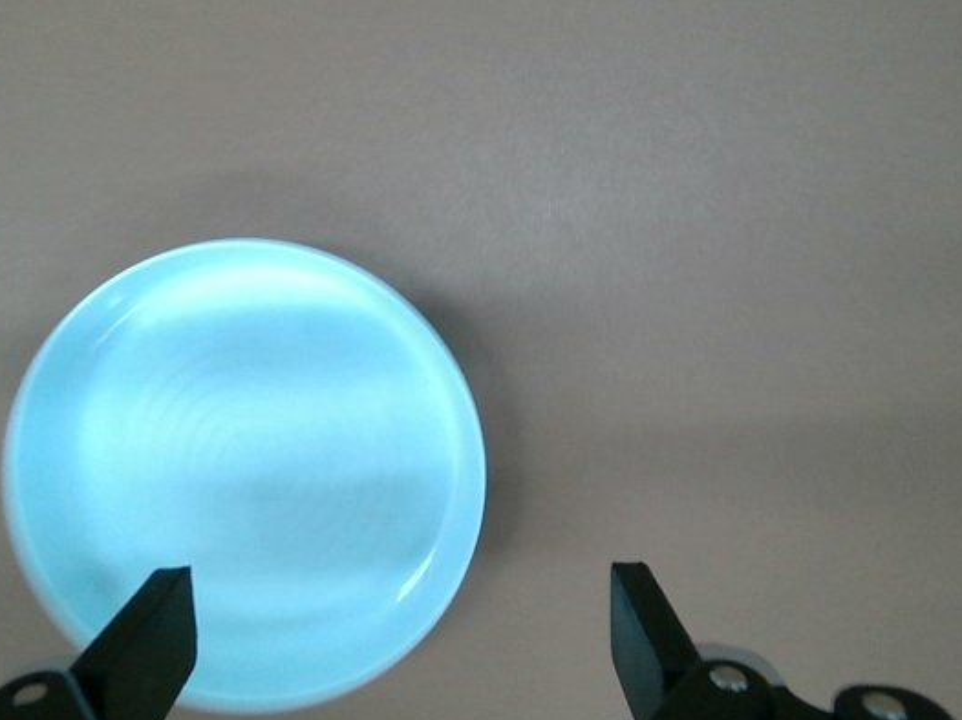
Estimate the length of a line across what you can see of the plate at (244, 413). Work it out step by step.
Physical span ~ 18.6 cm
Edges: (39, 355), (456, 589)
Span in pixels = sqrt((456 - 39)**2 + (589 - 355)**2) = 478 px
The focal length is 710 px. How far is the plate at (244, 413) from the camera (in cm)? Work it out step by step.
Distance from the camera = focal length * physical span / span in pixels = 710 * 18.6 / 478 = 27.6 cm
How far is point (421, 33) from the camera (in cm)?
27.5
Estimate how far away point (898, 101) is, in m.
0.278
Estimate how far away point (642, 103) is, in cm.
27.8
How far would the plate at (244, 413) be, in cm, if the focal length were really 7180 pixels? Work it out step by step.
Distance from the camera = focal length * physical span / span in pixels = 7180 * 18.6 / 478 = 279.4 cm
